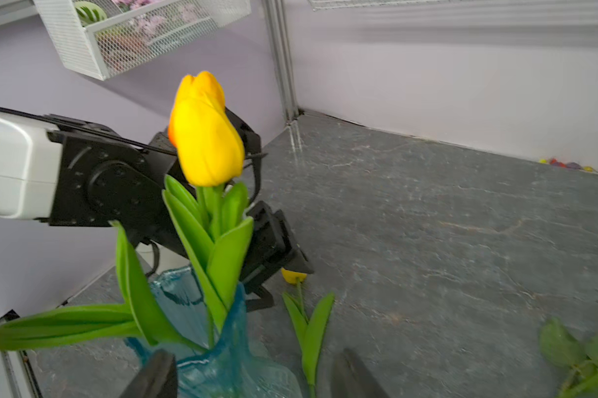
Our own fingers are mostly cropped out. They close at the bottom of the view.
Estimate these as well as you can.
The gap between the jaw tips and the yellow tulip at pixel <204, 136> is about 10.0 centimeters.
